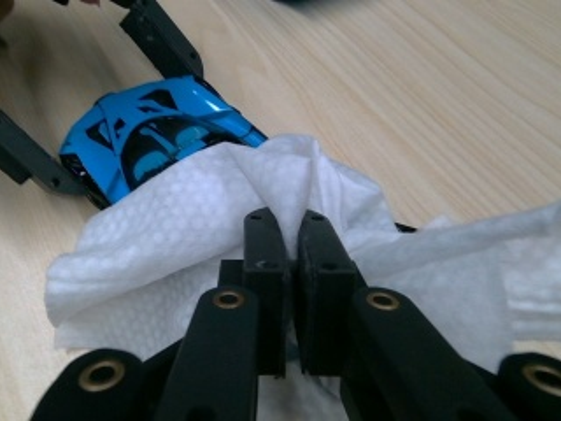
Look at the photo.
foreground pick, the surface at (276, 293) vs the surface at (540, 97): surface at (276, 293)
Euclidean distance the surface at (120, 32) to the surface at (169, 85) (cm): 8
the surface at (386, 278) depth estimate (cm): 12
line length the surface at (540, 97) to the surface at (386, 278) (cm): 16
camera range gap the surface at (169, 85) over the surface at (88, 330) (cm): 6
measured depth of the surface at (120, 32) (cm): 20
